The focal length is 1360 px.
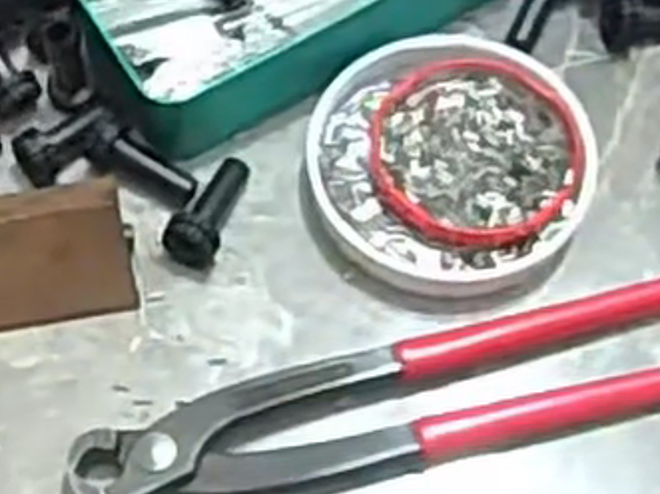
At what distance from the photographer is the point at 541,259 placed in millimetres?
438

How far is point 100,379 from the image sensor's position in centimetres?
41.8

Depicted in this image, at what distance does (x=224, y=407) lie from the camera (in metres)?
0.398

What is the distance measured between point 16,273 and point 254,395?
0.085 m

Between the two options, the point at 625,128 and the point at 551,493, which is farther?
the point at 625,128

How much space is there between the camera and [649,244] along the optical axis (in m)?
0.448

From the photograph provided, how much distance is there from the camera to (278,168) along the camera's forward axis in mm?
452

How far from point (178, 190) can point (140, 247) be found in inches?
0.90

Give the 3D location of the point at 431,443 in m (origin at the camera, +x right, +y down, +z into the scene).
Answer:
(0.030, 0.058, 0.405)

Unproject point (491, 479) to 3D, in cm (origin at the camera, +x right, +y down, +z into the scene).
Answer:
(4.9, 7.0, 41.5)

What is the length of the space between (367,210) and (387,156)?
19 mm

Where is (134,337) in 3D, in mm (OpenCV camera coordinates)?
(-61, 29, 424)

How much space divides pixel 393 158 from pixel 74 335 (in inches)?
4.68

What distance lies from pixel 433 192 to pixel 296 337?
0.216 feet

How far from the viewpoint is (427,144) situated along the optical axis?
451 millimetres

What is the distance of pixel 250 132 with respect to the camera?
0.454 m

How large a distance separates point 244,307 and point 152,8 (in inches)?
4.25

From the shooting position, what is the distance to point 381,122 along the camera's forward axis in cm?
45.6

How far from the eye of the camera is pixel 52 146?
0.438 metres
